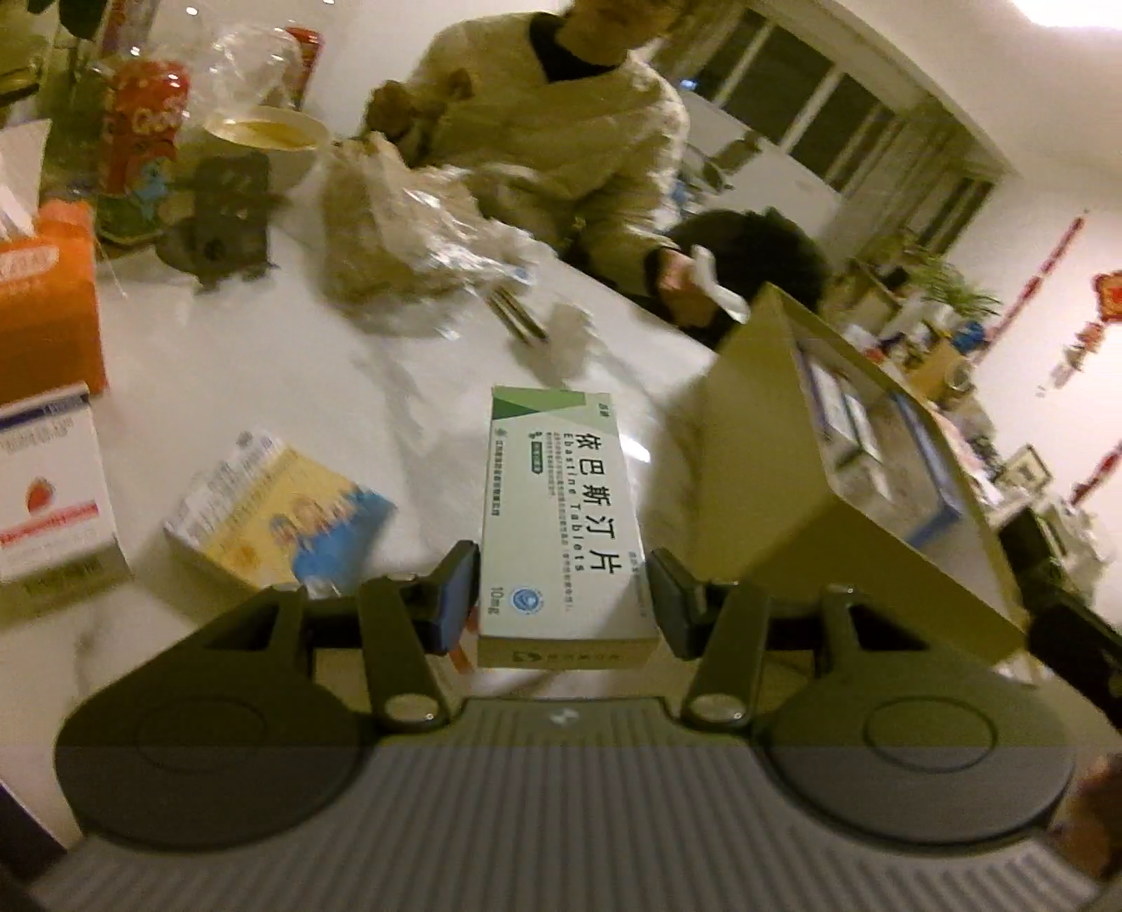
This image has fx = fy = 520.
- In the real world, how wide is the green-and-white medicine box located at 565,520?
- About 4.7 cm across.
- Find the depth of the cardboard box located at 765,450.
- About 28.2 cm from the camera.
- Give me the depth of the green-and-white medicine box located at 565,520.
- 15.7 cm.
